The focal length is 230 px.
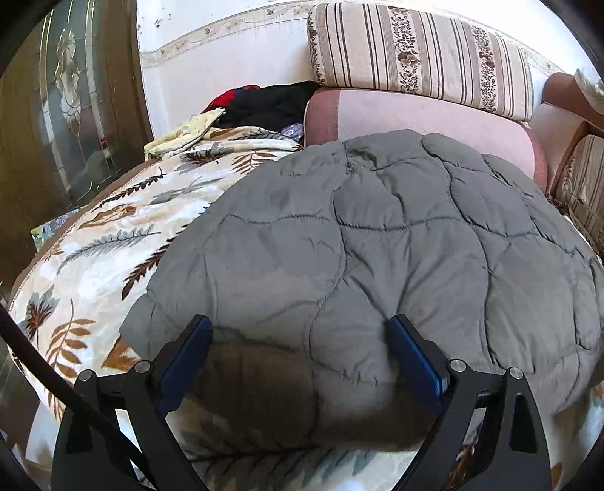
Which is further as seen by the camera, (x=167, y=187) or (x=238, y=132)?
(x=238, y=132)

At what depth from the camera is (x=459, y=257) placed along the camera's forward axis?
0.112 m

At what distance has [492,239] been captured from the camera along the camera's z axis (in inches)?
4.55

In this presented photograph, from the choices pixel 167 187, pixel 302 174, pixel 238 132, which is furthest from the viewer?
pixel 238 132

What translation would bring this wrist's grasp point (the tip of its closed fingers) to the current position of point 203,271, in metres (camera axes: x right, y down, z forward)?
(-0.058, -0.023, 0.001)

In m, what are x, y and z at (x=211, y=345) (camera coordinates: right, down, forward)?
(-0.043, 0.045, 0.102)

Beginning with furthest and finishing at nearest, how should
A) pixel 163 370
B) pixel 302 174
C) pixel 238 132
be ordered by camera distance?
pixel 238 132 → pixel 302 174 → pixel 163 370

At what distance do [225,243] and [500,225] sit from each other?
0.650 feet

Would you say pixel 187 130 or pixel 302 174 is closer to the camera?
pixel 302 174

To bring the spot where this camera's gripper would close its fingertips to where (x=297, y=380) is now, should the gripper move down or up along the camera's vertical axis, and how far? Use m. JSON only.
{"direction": "down", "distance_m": 0.020}

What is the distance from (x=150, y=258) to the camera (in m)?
0.265

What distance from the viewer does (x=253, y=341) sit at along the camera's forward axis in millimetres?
101

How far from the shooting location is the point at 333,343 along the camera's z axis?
96mm

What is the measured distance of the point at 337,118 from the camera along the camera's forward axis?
1.764ft

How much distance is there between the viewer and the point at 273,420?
8.6cm

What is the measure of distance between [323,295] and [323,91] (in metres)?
0.670

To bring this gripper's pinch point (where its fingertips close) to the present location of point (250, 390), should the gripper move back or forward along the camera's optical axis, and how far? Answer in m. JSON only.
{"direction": "back", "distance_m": 0.040}

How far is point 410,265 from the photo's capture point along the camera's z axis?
0.377ft

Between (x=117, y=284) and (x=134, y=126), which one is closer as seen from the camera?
(x=117, y=284)

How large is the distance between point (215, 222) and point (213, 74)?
99.5 cm

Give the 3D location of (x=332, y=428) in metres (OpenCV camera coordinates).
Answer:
(0.014, 0.077, 0.081)

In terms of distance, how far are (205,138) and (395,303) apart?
30.91 inches

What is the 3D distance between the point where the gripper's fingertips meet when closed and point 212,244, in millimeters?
74

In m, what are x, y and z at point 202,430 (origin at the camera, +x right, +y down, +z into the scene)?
(-0.068, 0.124, 0.117)

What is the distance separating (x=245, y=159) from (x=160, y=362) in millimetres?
530

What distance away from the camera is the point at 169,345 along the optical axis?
7.9 centimetres

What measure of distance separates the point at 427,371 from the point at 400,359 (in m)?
0.020
